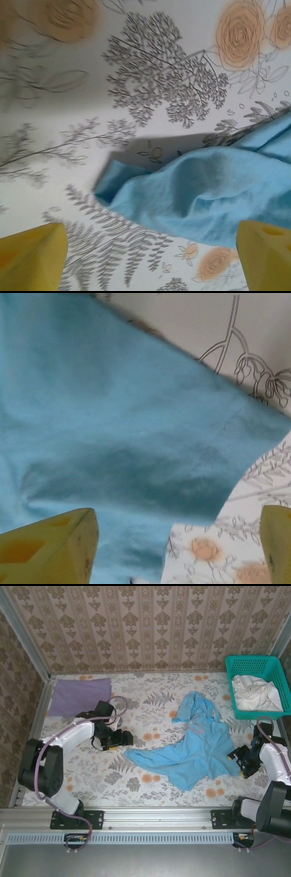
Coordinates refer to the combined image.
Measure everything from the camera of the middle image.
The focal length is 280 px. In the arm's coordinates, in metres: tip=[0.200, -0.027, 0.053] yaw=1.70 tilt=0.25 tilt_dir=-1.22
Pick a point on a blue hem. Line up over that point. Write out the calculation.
Blue hem: at (227, 493)
Where the gripper would land: (200, 445)
Offset right in the image: about 0.016 m
Offset up in the image: about -0.024 m
Image right, in the arm's axes = (cos(yaw), sin(yaw)) = (cos(1.70), sin(1.70)) = (-0.129, 0.992)
Image up, in the arm's axes = (-sin(yaw), cos(yaw)) = (-0.992, -0.129)
Move = offset right * image right + offset up * image up = 0.016 * (-0.129, 0.992) + (-0.024) * (-0.992, -0.129) = (0.022, 0.019) m
Target = tip + move = (0.200, -0.027) + (0.022, 0.019) = (0.222, -0.008) m
Distance to move = sqrt(0.022^2 + 0.019^2) = 0.029 m
Lined up before the move (within 0.02 m)? 0.029 >= 0.02, so no
